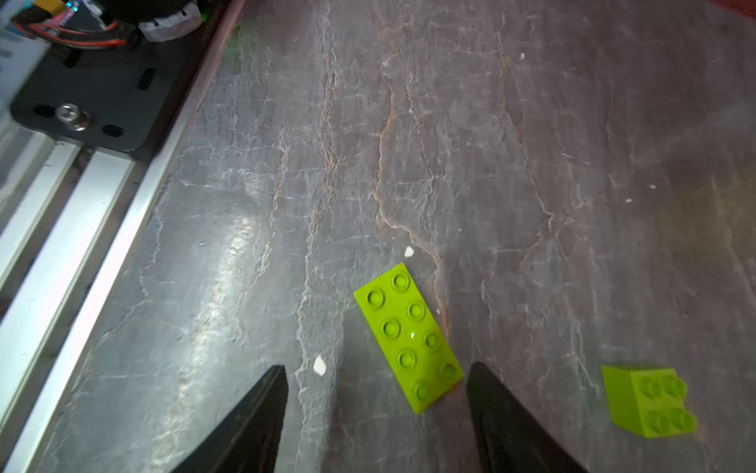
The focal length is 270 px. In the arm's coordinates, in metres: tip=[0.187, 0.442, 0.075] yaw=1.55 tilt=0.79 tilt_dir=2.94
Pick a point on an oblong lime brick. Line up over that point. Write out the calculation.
Oblong lime brick: pixel (409, 338)
Going straight down, the gripper lands at: (357, 361)
Error right in the picture ≈ 0.025 m
Error up in the picture ≈ 0.013 m
Picture right, in the arm's axes = (cos(yaw), sin(yaw)) = (cos(1.55), sin(1.55)) = (0.021, 1.000)
Picture up, in the arm's axes = (-sin(yaw), cos(yaw)) = (-1.000, 0.021)
Move = error right * picture right + error up * picture up = 0.025 * (0.021, 1.000) + 0.013 * (-1.000, 0.021) = (-0.012, 0.025) m
Goal = tip + move = (0.187, 0.442) + (-0.012, 0.025) = (0.175, 0.467) m
Length of the move = sqrt((-0.012)^2 + 0.025^2) = 0.028 m
Already lined up (within 0.02 m)? 0.028 >= 0.02, so no
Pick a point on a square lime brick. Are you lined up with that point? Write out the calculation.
Square lime brick: pixel (650, 401)
Going straight down, the gripper lands at: (357, 361)
Error right in the picture ≈ 0.164 m
Error up in the picture ≈ -0.020 m
Picture right, in the arm's axes = (cos(yaw), sin(yaw)) = (cos(1.55), sin(1.55)) = (0.021, 1.000)
Picture up, in the arm's axes = (-sin(yaw), cos(yaw)) = (-1.000, 0.021)
Move = error right * picture right + error up * picture up = 0.164 * (0.021, 1.000) + (-0.020) * (-1.000, 0.021) = (0.023, 0.164) m
Goal = tip + move = (0.187, 0.442) + (0.023, 0.164) = (0.210, 0.606) m
Length of the move = sqrt(0.023^2 + 0.164^2) = 0.166 m
Lined up (within 0.02 m)? 0.166 >= 0.02, so no
